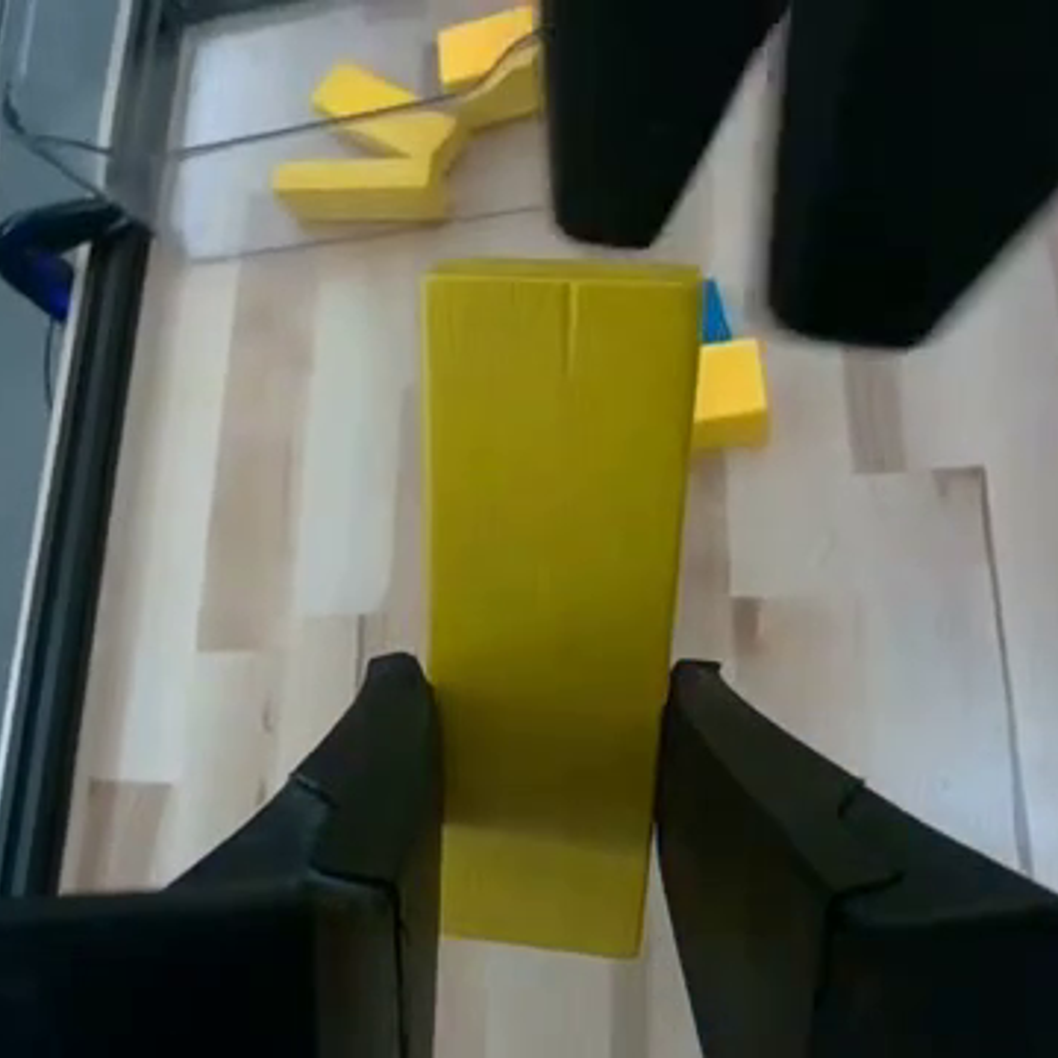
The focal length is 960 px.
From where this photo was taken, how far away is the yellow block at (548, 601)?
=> I'd say 3.6 in.
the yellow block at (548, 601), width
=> Around 0.9 in, I'd say.
